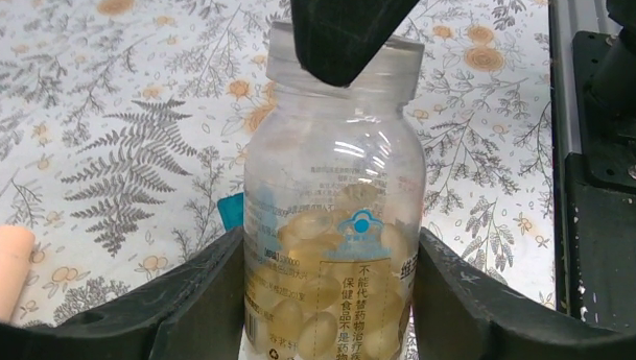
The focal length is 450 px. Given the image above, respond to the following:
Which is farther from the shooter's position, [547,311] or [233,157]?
[233,157]

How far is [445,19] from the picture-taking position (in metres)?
0.48

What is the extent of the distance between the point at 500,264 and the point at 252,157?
24.5 cm

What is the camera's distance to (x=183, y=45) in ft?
1.51

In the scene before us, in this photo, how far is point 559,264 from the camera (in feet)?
0.99

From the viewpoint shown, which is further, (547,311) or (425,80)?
(425,80)

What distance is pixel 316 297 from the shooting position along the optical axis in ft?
0.36

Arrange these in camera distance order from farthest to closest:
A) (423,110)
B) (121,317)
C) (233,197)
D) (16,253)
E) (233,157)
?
1. (423,110)
2. (233,157)
3. (16,253)
4. (233,197)
5. (121,317)

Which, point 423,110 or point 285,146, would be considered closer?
point 285,146

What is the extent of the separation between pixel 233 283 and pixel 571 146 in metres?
0.34

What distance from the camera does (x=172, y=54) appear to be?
1.486ft

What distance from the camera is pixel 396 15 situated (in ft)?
0.29

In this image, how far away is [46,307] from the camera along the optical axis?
0.967ft

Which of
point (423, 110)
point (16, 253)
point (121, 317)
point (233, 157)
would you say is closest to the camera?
point (121, 317)

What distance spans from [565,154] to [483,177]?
7.8 cm

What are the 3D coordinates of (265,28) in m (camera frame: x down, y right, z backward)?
(-0.160, -0.055, -0.476)

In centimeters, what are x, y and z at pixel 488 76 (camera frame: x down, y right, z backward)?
(-9.9, 16.3, -42.3)

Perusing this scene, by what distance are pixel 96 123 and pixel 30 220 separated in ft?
0.33

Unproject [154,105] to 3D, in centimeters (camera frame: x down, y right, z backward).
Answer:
(-6.7, -14.7, -40.8)

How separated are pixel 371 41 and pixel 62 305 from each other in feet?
0.96

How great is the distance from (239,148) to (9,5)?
1.169 feet

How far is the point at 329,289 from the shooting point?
0.11 m

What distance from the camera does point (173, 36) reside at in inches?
18.54
